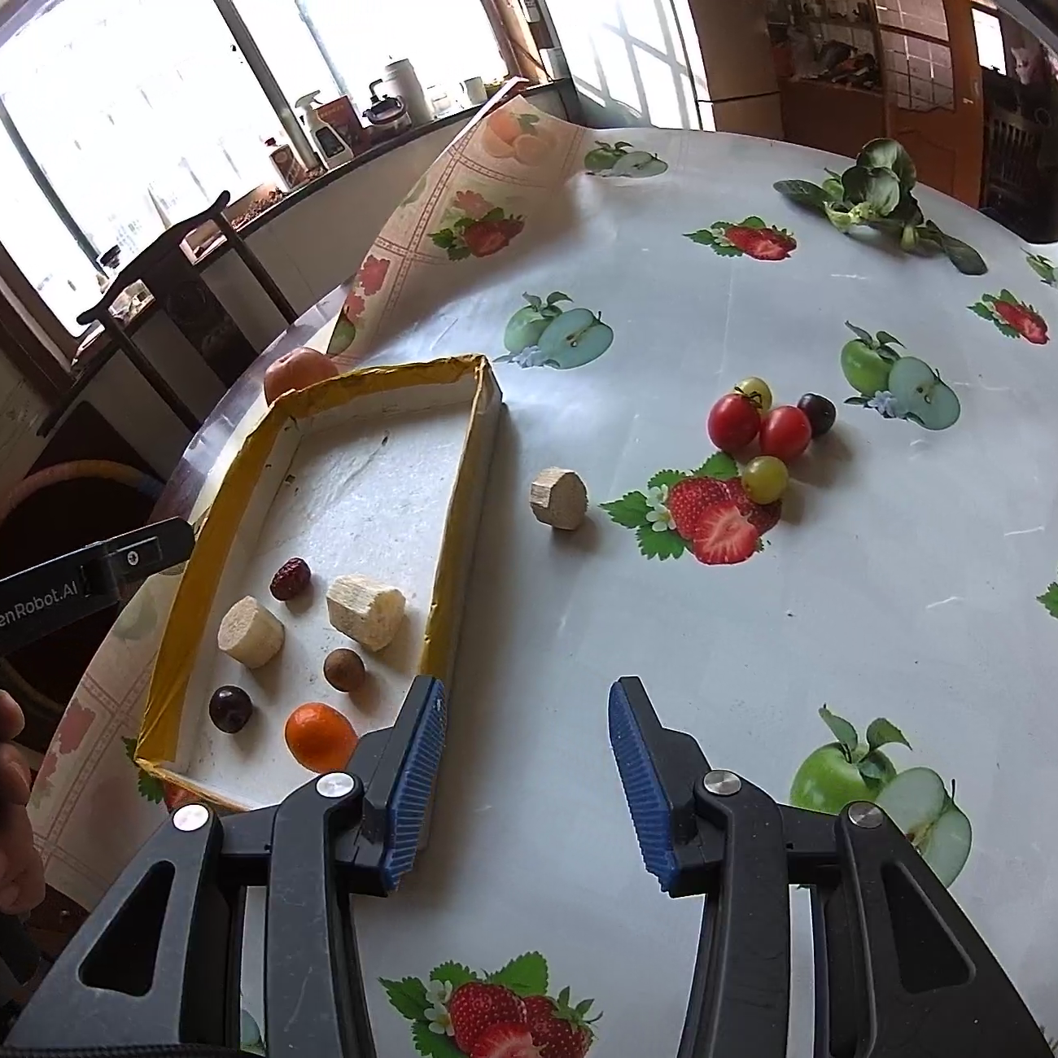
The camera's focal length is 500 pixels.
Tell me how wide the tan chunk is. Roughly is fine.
About 0.03 meters.
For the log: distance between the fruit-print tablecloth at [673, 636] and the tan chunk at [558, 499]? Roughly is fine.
About 0.09 meters.
